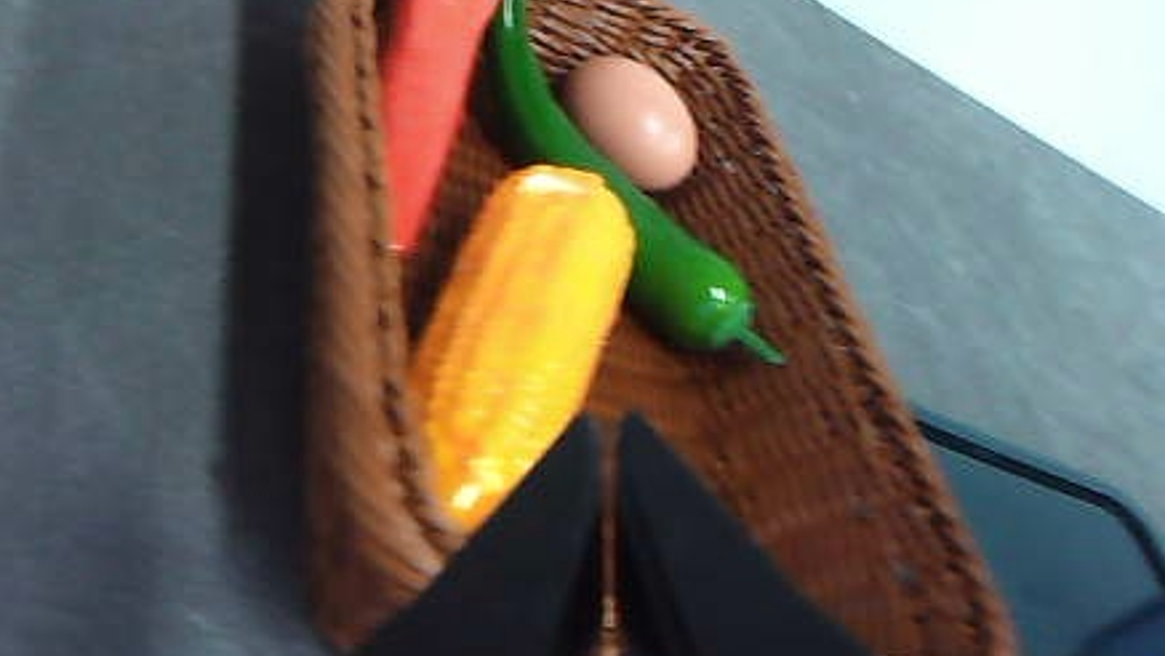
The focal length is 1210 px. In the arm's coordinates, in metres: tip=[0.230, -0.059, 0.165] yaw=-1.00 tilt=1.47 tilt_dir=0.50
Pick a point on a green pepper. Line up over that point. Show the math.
Green pepper: at (681, 281)
Going straight down, the gripper lands: below the picture
Gap right in the picture ≈ 0.095 m
Gap up in the picture ≈ 0.230 m
Picture right, in the arm's axes = (cos(yaw), sin(yaw)) = (cos(-1.00), sin(-1.00)) = (0.540, -0.841)
Picture up, in the arm's axes = (-sin(yaw), cos(yaw)) = (0.841, 0.540)
Move = gap right × picture right + gap up × picture up = 0.095 × (0.540, -0.841) + 0.230 × (0.841, 0.540) = (0.245, 0.044) m
New position = tip + move = (0.230, -0.059) + (0.245, 0.044) = (0.475, -0.015) m
Distance to move = √(0.245² + 0.044²) = 0.249 m
Lined up already (within 0.02 m)? 0.249 ≥ 0.02, so no
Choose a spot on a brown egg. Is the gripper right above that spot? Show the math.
Brown egg: at (630, 118)
Going straight down, the gripper lands: below the picture
Gap right in the picture ≈ 0.069 m
Gap up in the picture ≈ 0.304 m
Picture right, in the arm's axes = (cos(yaw), sin(yaw)) = (cos(-1.00), sin(-1.00)) = (0.540, -0.841)
Picture up, in the arm's axes = (-sin(yaw), cos(yaw)) = (0.841, 0.540)
Move = gap right × picture right + gap up × picture up = 0.069 × (0.540, -0.841) + 0.304 × (0.841, 0.540) = (0.293, 0.106) m
New position = tip + move = (0.230, -0.059) + (0.293, 0.106) = (0.523, 0.047) m
Distance to move = √(0.293² + 0.106²) = 0.312 m
Lined up (within 0.02 m)? 0.312 ≥ 0.02, so no
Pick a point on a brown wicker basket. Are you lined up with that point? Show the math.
Brown wicker basket: at (857, 505)
Going straight down, the gripper lands: below the picture
Gap right in the picture ≈ 0.155 m
Gap up in the picture ≈ 0.170 m
Picture right, in the arm's axes = (cos(yaw), sin(yaw)) = (cos(-1.00), sin(-1.00)) = (0.540, -0.841)
Picture up, in the arm's axes = (-sin(yaw), cos(yaw)) = (0.841, 0.540)
Move = gap right × picture right + gap up × picture up = 0.155 × (0.540, -0.841) + 0.170 × (0.841, 0.540) = (0.227, -0.039) m
New position = tip + move = (0.230, -0.059) + (0.227, -0.039) = (0.457, -0.098) m
Distance to move = √(0.227² + (-0.039)²) = 0.230 m
Lined up (within 0.02 m)? 0.230 ≥ 0.02, so no
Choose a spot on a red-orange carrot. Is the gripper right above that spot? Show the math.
Red-orange carrot: at (425, 62)
Going straight down, the gripper lands: below the picture
Gap right in the picture ≈ -0.012 m
Gap up in the picture ≈ 0.239 m
Picture right, in the arm's axes = (cos(yaw), sin(yaw)) = (cos(-1.00), sin(-1.00)) = (0.540, -0.841)
Picture up, in the arm's axes = (-sin(yaw), cos(yaw)) = (0.841, 0.540)
Move = gap right × picture right + gap up × picture up = -0.012 × (0.540, -0.841) + 0.239 × (0.841, 0.540) = (0.195, 0.139) m
New position = tip + move = (0.230, -0.059) + (0.195, 0.139) = (0.425, 0.080) m
Distance to move = √(0.195² + 0.139²) = 0.239 m
Lined up (within 0.02 m)? 0.239 ≥ 0.02, so no
